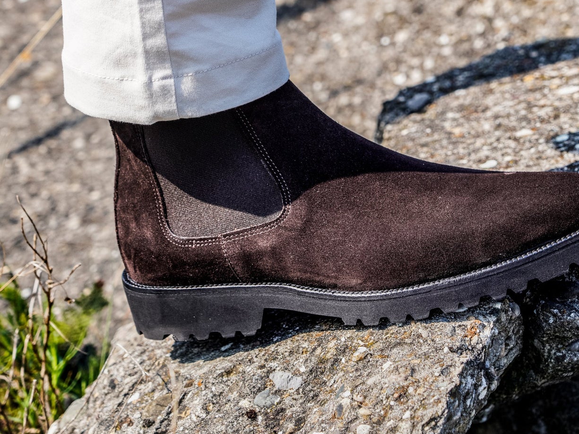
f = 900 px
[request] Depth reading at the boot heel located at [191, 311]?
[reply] 54.9 cm
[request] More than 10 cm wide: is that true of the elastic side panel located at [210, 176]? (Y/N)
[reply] N
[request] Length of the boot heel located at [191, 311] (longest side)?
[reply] 8.1 cm
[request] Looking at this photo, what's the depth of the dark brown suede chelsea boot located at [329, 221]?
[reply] 53.6 cm
